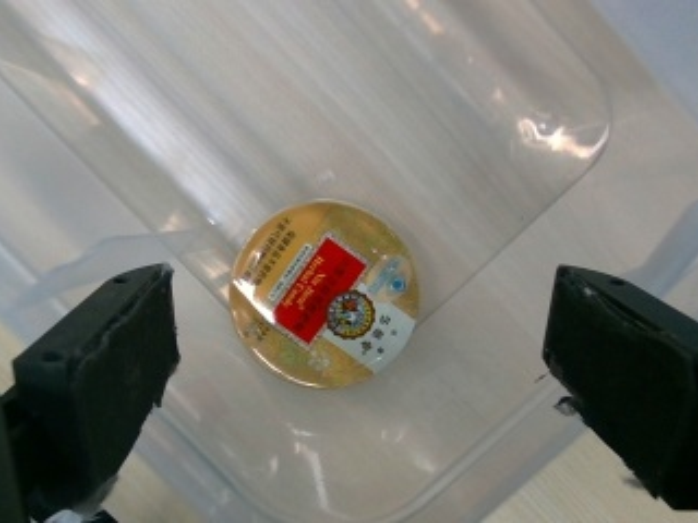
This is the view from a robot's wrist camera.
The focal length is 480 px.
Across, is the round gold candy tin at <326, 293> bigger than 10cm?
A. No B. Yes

A

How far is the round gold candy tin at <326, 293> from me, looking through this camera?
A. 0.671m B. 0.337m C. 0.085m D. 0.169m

D

